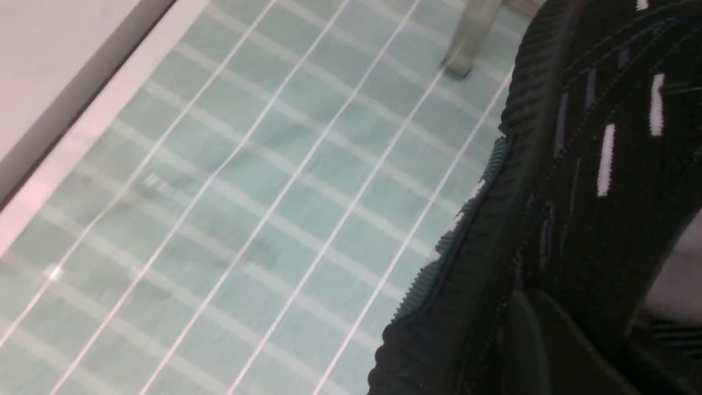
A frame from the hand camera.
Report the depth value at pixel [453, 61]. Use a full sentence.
From the viewpoint of this photo, pixel [453, 61] is 374mm away.
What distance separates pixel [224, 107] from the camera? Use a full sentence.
The depth of pixel [224, 107] is 375mm.
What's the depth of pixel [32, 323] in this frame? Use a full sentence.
Seen from the camera, pixel [32, 323] lies at a depth of 328mm.
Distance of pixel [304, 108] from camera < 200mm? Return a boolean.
false
